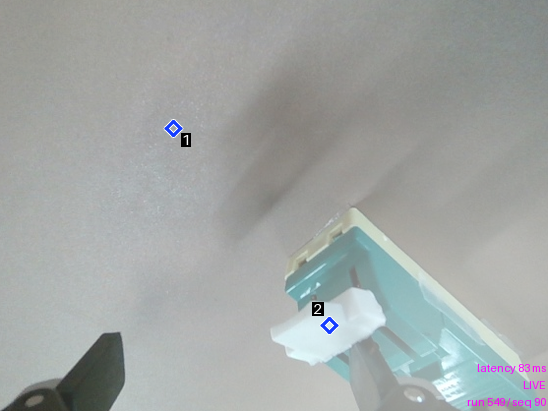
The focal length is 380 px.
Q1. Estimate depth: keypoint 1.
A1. 6.5 in

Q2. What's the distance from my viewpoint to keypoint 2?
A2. 5.3 in

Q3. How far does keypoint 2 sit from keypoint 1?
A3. 4.1 in

